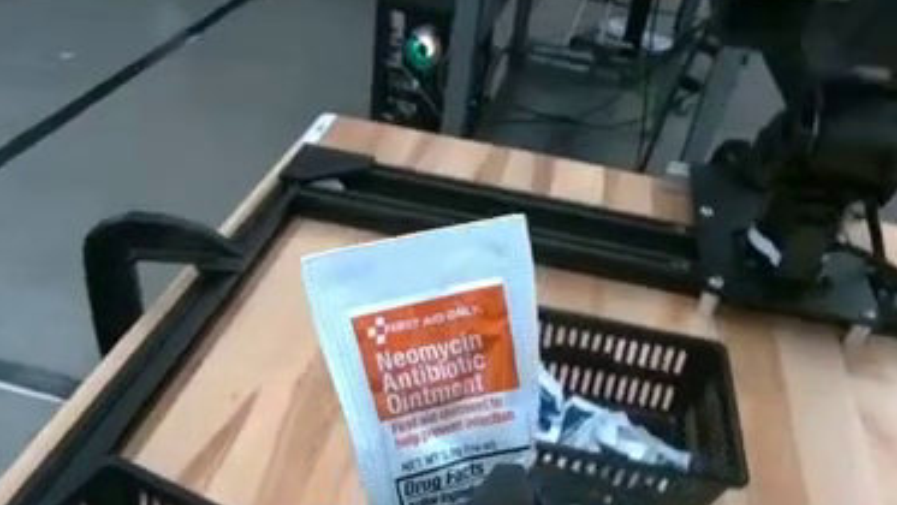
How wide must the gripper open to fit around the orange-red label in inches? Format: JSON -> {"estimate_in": 0.6}
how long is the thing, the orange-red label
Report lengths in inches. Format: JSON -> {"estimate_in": 0.9}
